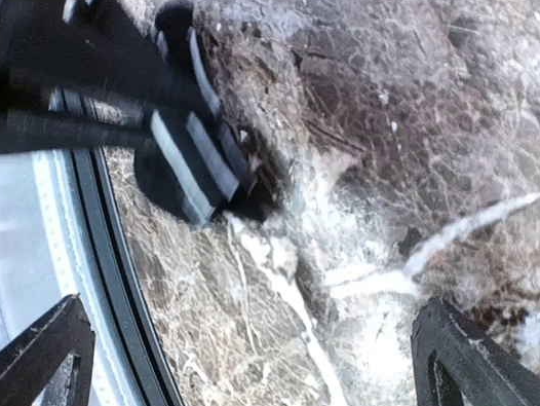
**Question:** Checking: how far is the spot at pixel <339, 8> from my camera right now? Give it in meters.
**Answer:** about 0.10m

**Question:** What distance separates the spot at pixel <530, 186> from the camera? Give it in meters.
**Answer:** about 0.07m

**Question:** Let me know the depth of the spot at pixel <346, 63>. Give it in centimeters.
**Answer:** about 10cm

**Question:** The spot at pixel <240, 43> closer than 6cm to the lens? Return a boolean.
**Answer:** false

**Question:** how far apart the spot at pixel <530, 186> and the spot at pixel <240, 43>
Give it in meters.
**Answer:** about 0.11m

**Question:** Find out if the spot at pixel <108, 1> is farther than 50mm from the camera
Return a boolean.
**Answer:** true

